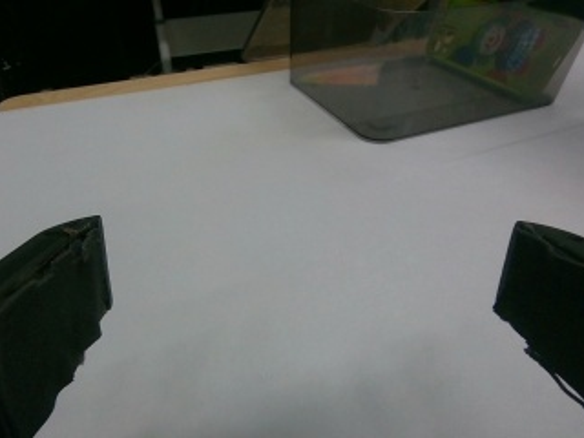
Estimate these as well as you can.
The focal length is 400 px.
Who is nearer to the camera, the surface at (314, 104) or the box at (391, 90)?
a. the box at (391, 90) b. the surface at (314, 104)
a

Compute the depth of the surface at (564, 249) in camera coordinates.
a. 0.025 metres b. 0.044 metres c. 0.077 metres
c

From the camera, how far is the surface at (198, 360)?
a. 0.263 metres b. 0.170 metres
b

Next: the surface at (561, 309) or the surface at (267, 66), which is closer to the camera?
a. the surface at (561, 309) b. the surface at (267, 66)
a

